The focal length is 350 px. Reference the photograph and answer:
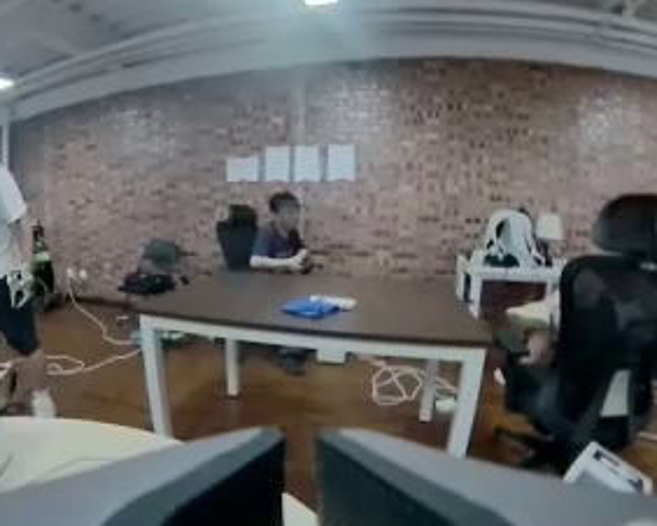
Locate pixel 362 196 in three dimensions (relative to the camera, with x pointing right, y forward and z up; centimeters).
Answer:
(28.2, 287.0, 54.8)

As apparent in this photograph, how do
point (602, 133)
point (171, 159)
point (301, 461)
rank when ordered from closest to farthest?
point (301, 461), point (602, 133), point (171, 159)

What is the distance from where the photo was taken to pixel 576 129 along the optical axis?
2.50 m

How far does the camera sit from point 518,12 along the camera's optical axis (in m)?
2.03

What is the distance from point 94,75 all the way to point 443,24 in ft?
11.47

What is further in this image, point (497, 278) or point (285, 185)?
point (285, 185)

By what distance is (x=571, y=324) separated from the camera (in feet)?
3.06

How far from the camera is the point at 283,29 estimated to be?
2.45 m

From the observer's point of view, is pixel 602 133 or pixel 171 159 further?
pixel 171 159

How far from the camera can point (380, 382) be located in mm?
2129

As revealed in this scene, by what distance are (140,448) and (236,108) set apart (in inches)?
119.36

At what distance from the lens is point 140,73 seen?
2971 mm

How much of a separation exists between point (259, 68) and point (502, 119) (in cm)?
208.1

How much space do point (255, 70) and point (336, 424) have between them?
2865 millimetres

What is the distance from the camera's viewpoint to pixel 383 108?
107.83 inches

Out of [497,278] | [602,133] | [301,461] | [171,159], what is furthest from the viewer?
[171,159]

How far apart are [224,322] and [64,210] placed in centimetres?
364.5

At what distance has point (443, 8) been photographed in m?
2.08

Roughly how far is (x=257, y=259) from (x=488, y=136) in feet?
6.72

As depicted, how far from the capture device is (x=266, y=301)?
1287 mm

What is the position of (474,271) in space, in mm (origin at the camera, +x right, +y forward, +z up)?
(934, 2194, -53)

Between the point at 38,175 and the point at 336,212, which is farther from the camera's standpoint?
the point at 38,175

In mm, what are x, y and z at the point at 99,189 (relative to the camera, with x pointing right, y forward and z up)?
(-2440, 3251, 793)
